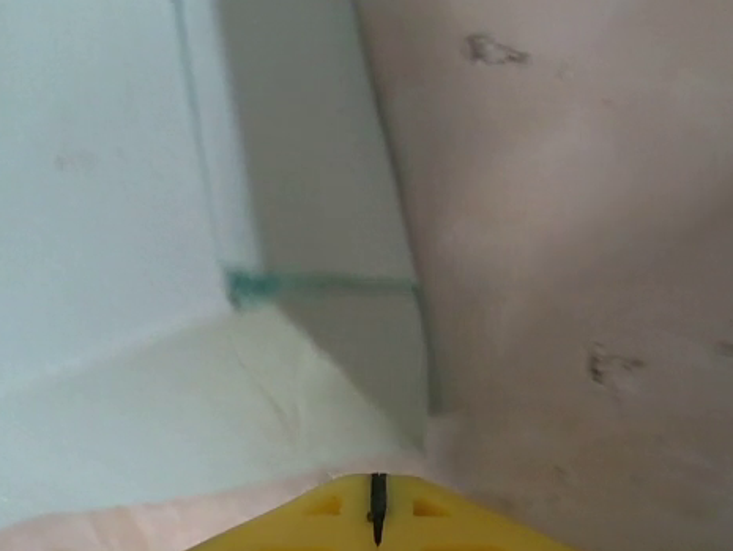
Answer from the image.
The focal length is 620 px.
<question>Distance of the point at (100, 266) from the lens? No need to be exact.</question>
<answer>Its depth is about 9 centimetres.</answer>
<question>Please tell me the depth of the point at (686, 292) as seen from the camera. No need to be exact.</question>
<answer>It's about 8 centimetres away.</answer>
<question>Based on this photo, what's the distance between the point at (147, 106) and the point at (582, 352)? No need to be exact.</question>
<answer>That's roughly 7 centimetres.</answer>
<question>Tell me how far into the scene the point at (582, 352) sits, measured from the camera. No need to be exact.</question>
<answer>9 centimetres, roughly.</answer>
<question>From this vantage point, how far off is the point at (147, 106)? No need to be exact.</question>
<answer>About 8 centimetres from the camera.</answer>
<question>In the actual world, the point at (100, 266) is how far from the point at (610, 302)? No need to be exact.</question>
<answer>Estimated: 7 centimetres.</answer>
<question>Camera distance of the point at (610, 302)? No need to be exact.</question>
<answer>The camera is 9 centimetres from the point at (610, 302).</answer>
